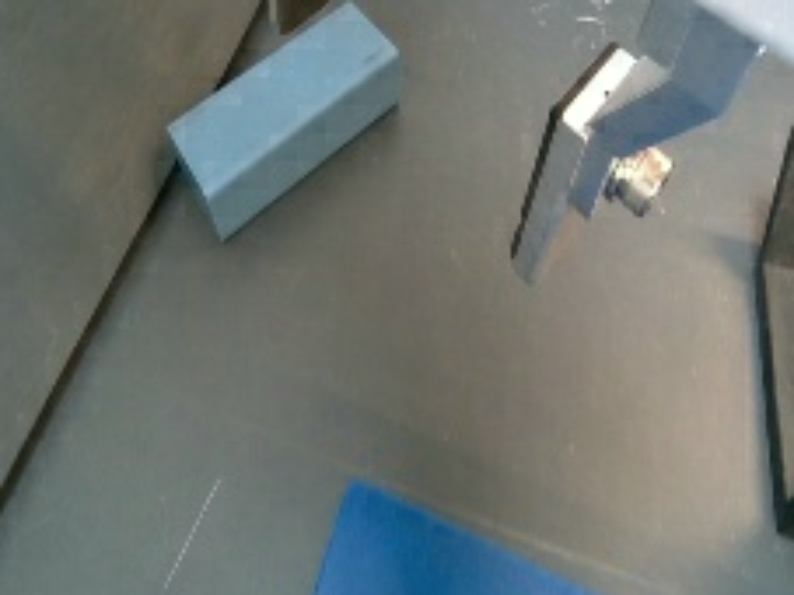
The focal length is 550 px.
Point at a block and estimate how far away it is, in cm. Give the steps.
Pixel: (278, 120)
Endpoints: (194, 185), (383, 36)
Apparent size = √((383 − 194)² + (185 − 36)²) = 241 px
Actual size ≈ 10.0 cm
Depth = focal length × actual size / apparent size = 550 × 10.0 / 241 = 22.8 cm
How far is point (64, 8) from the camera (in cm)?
22.9
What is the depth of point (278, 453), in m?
0.196
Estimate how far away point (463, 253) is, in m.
0.230
